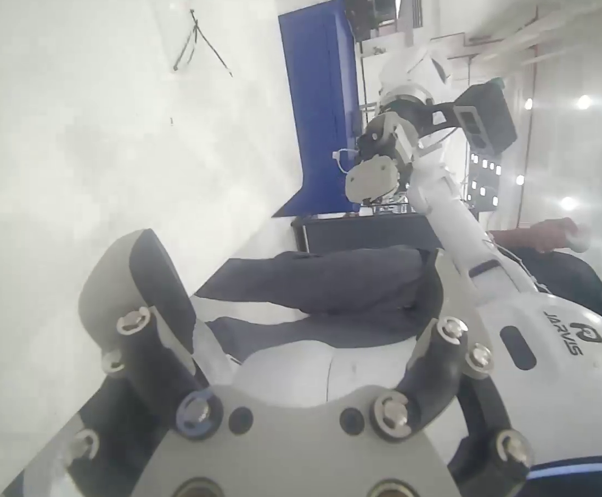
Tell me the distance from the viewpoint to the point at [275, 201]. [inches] 24.0 inches, roughly.
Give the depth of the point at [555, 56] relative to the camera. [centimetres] About 485.6 centimetres.
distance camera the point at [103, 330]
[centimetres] About 7.8 centimetres.
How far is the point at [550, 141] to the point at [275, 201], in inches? Just about 298.1 inches.
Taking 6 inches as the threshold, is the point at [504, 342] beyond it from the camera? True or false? true
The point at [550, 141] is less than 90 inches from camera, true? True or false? false
